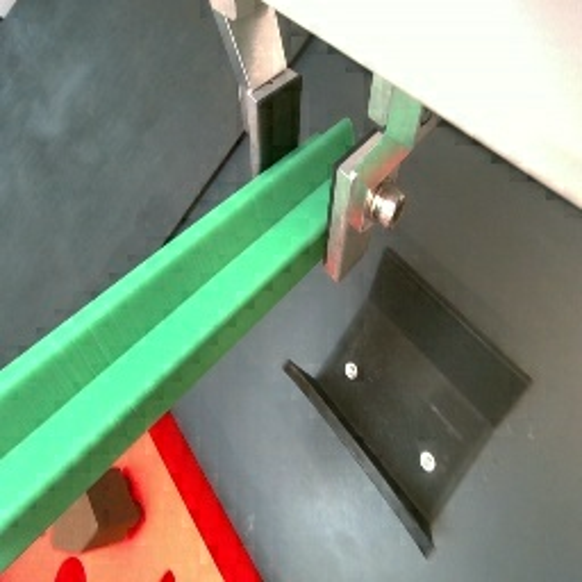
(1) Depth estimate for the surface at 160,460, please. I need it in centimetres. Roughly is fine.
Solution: 29 centimetres.
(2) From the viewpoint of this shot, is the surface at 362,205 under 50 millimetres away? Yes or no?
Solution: No.
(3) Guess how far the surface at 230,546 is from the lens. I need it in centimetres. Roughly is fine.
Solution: 29 centimetres.
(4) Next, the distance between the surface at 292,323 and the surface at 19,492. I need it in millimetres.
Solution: 257 millimetres.
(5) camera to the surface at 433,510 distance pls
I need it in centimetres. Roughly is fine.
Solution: 25 centimetres.
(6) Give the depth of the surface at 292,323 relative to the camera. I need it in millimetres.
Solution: 334 millimetres.
